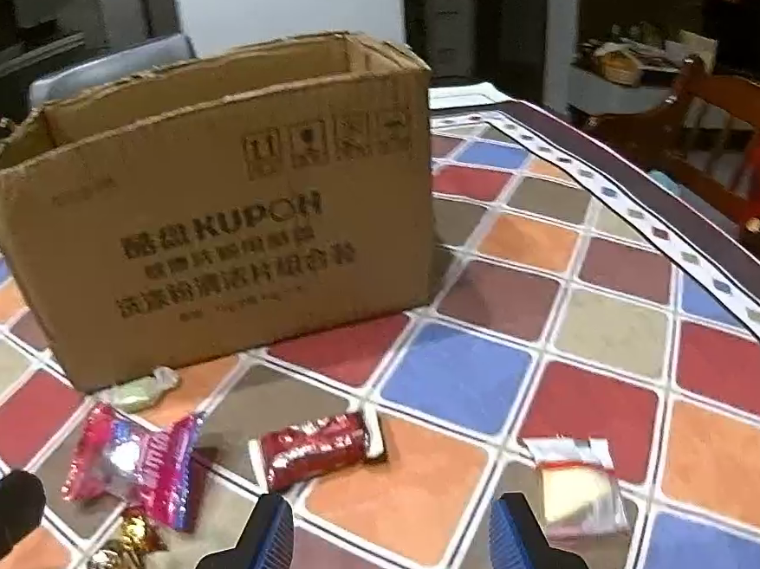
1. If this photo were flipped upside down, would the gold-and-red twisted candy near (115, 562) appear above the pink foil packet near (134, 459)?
yes
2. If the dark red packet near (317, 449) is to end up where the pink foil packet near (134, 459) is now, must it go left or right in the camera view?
left
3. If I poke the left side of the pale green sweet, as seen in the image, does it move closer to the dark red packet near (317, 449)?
yes
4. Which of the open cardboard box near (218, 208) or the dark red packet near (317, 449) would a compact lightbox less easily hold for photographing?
the open cardboard box
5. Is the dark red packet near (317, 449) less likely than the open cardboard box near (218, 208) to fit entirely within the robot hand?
no
